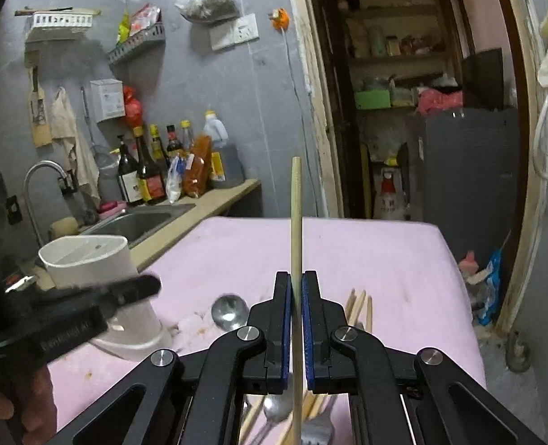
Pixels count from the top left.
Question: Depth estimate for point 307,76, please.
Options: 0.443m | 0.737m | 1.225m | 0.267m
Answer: 0.737m

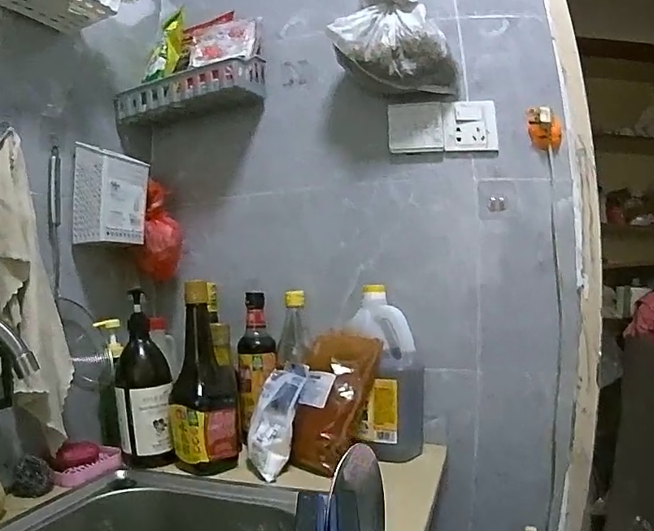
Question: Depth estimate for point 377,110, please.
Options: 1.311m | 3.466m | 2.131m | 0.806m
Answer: 0.806m

